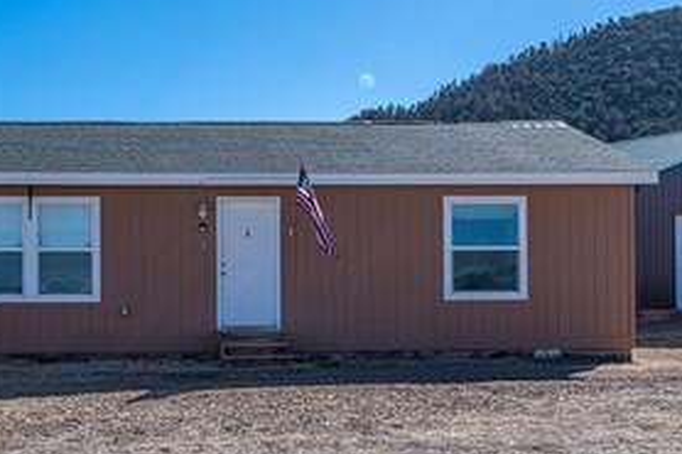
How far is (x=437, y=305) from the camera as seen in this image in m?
13.7

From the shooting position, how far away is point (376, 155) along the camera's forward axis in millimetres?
14355

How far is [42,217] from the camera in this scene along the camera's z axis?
1293 centimetres

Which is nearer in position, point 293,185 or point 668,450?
point 668,450

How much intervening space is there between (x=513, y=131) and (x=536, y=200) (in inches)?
108

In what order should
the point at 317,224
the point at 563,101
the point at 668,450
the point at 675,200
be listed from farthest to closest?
the point at 563,101 > the point at 675,200 > the point at 317,224 > the point at 668,450

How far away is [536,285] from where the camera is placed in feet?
45.7

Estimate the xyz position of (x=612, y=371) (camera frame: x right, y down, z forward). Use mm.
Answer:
(3080, 1673, 12606)

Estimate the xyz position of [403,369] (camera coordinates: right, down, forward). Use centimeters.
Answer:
(71, 166, 1248)

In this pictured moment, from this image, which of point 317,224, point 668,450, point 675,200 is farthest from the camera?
point 675,200

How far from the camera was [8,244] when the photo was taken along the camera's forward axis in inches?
505

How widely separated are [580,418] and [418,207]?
5.34 meters

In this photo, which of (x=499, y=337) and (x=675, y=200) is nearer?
(x=499, y=337)

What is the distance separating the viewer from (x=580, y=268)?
1405cm

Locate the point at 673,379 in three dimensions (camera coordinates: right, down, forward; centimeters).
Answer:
(349, 162, 1171)

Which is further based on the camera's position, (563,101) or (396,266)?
(563,101)

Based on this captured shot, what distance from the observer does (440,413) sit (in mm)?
8994

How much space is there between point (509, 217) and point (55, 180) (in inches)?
226

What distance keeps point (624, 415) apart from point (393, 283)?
5.00 metres

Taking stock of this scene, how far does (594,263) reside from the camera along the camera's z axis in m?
14.1

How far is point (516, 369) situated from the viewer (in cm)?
1261

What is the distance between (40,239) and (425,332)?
16.3 ft

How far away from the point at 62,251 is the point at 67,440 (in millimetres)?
5685
